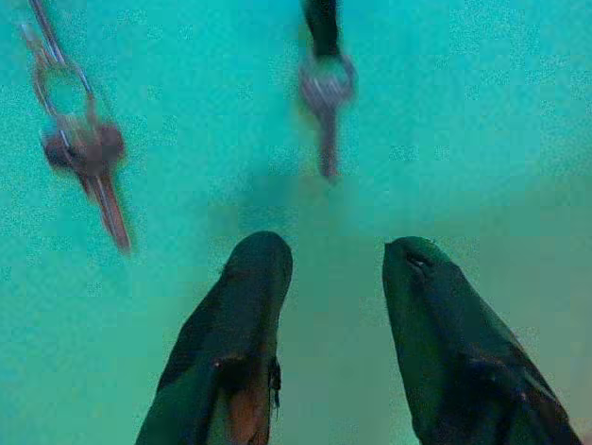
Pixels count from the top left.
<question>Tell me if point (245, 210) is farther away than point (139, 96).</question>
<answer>Yep</answer>
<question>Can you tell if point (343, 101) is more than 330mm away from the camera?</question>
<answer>Nope</answer>
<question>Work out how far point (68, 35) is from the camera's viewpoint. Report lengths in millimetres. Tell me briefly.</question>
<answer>Somewhere near 113mm.</answer>
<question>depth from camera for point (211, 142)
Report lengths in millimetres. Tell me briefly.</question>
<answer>Estimated at 134mm.</answer>
